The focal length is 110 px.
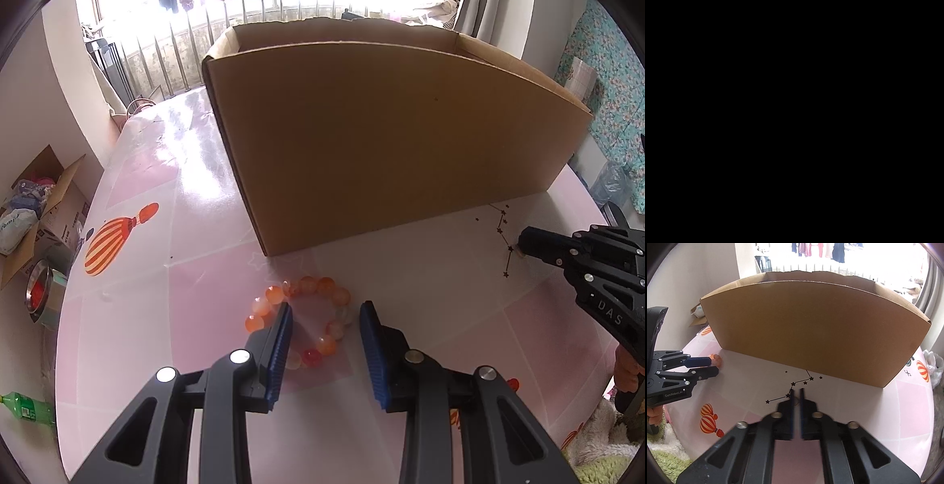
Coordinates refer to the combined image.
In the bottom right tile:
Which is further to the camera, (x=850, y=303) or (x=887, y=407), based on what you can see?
(x=887, y=407)

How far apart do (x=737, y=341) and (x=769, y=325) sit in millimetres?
80

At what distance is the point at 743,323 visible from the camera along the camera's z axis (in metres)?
0.123

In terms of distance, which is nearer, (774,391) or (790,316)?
(790,316)

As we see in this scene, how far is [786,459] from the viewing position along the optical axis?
0.088 m

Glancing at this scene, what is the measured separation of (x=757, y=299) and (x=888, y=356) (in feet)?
0.478

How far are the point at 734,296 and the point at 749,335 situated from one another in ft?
0.189

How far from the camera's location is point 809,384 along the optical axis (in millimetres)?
149

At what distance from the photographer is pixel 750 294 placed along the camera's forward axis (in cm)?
8.9

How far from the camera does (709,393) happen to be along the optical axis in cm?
13.4

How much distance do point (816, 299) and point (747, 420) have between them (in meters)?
0.146

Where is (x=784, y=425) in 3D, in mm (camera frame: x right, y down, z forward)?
(-10, 43, 73)

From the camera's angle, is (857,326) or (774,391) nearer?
(857,326)

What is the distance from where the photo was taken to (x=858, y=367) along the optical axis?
0.124 m

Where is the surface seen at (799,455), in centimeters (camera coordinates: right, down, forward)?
(0.1, 9.5, 9.2)

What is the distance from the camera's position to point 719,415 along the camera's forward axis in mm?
115

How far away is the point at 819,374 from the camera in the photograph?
0.159 m

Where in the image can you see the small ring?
[796, 404]
